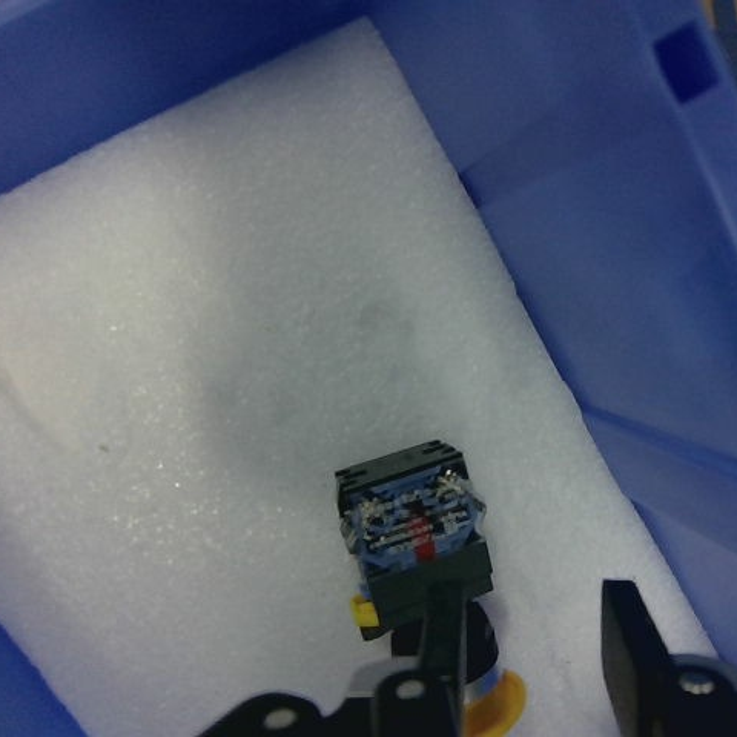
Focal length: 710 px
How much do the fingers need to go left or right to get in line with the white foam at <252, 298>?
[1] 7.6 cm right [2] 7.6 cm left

2

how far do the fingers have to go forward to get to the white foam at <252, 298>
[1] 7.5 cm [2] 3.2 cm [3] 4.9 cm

3

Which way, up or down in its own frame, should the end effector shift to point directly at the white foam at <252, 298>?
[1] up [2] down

1

